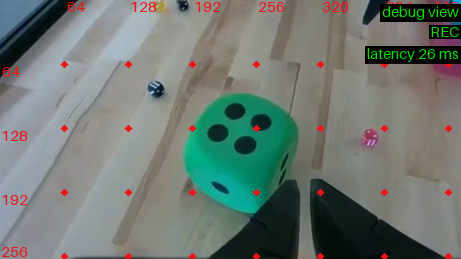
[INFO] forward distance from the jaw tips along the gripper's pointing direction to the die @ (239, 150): 13.1 centimeters
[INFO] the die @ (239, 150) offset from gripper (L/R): left by 3.9 centimeters
